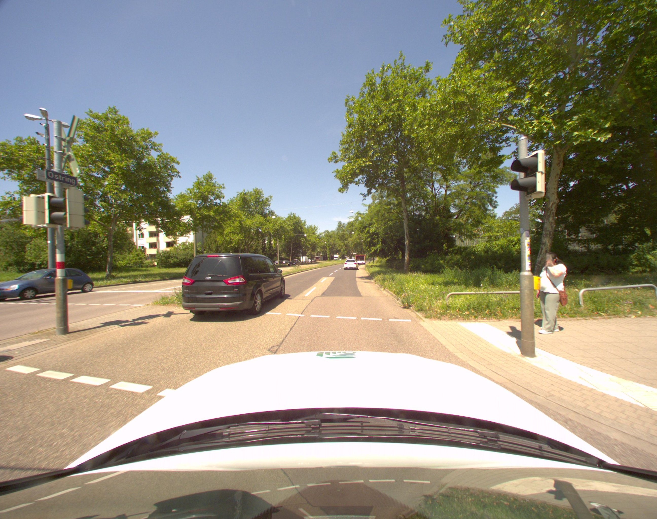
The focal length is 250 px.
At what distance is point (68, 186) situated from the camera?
200 inches

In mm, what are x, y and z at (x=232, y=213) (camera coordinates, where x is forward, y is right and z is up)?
(32240, -13224, 5764)

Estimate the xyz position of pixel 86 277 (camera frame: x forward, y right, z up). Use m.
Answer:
(13.65, -13.70, -1.06)

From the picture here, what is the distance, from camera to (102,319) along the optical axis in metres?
5.96

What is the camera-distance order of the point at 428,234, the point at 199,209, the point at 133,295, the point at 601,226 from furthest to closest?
the point at 199,209 → the point at 428,234 → the point at 601,226 → the point at 133,295

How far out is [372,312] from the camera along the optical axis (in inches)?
256

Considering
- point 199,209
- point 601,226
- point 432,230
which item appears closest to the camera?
point 601,226

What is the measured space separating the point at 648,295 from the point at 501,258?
8.63 meters

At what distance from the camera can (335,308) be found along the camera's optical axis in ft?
23.3

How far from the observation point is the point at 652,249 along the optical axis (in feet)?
34.7

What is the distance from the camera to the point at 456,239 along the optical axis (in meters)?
27.2

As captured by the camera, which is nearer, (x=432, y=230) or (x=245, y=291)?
(x=245, y=291)

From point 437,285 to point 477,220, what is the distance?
18216 mm

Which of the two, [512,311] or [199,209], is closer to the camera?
[512,311]

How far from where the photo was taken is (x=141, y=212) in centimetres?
2443

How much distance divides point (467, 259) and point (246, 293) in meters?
15.2

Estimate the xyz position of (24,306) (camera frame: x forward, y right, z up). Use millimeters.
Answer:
(8538, -10717, -1671)

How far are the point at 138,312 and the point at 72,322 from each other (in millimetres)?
1264

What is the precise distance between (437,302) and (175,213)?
85.1 feet

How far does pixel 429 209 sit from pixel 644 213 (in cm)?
1577

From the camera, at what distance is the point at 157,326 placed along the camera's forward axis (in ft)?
17.8

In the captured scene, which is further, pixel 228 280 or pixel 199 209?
pixel 199 209

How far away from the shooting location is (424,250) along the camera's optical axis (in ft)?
73.4
